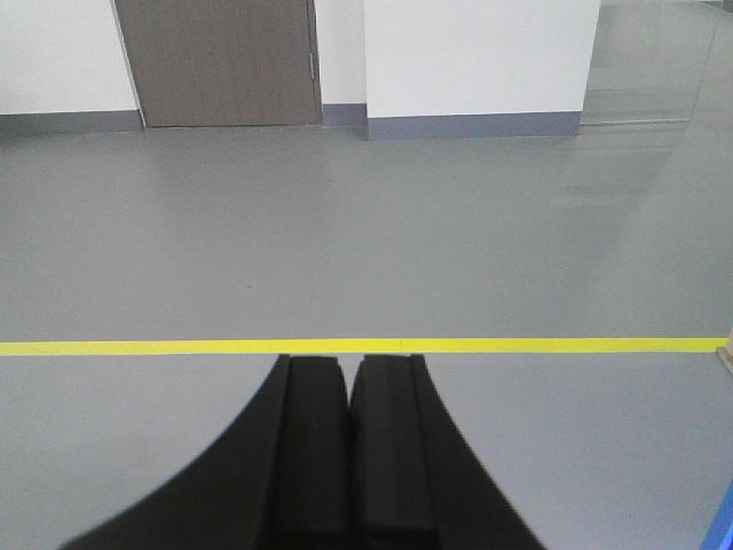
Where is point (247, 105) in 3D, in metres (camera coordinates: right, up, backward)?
(-0.522, 0.717, -2.831)

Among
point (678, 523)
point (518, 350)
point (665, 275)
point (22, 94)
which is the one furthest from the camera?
point (22, 94)

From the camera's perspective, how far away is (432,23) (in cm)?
234.9

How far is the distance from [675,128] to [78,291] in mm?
2470

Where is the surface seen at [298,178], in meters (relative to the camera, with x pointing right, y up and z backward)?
(-0.223, 0.294, -2.318)

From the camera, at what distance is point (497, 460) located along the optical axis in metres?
1.128

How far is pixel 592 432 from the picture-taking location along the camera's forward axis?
1171 millimetres

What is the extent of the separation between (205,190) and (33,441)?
1.222m

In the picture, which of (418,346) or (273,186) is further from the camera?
(273,186)

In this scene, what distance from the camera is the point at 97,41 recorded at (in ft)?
8.904

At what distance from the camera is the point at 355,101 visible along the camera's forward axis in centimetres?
276.2

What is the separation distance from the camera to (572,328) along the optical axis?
57.05 inches

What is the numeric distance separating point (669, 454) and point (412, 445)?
4.072ft

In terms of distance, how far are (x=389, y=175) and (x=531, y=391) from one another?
3.976ft

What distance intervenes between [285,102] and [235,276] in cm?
133.7

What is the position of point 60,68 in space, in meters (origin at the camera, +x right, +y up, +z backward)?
(-1.427, 0.888, -2.792)

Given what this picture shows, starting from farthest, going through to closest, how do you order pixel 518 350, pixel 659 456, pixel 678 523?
pixel 518 350 > pixel 659 456 > pixel 678 523

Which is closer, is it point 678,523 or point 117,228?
point 678,523

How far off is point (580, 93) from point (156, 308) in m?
1.946

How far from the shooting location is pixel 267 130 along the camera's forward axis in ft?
9.220

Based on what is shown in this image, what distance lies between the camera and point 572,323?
1462mm

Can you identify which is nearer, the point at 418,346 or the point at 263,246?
the point at 418,346

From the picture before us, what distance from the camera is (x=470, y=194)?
2.108 meters
